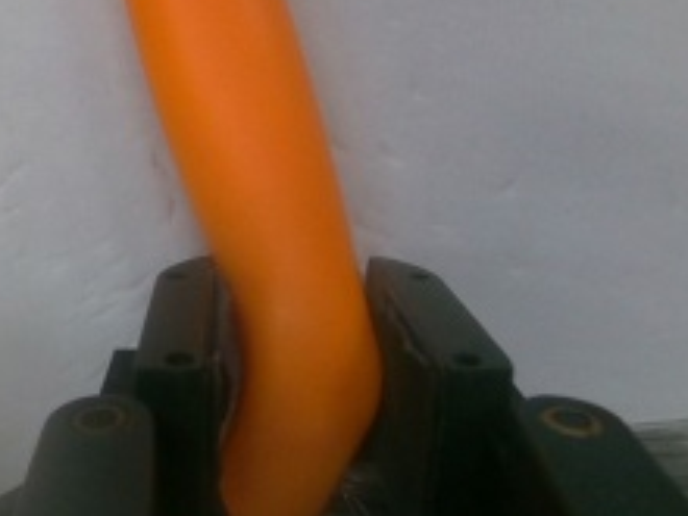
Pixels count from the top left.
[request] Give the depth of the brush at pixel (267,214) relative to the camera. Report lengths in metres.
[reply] 0.084 m
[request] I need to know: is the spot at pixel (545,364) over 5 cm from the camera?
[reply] yes
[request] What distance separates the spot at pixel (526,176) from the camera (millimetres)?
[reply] 119 mm
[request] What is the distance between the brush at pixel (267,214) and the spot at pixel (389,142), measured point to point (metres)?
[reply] 0.040 m
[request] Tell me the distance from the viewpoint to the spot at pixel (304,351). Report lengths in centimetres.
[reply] 8.4 cm
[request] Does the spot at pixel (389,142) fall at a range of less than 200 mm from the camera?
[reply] yes
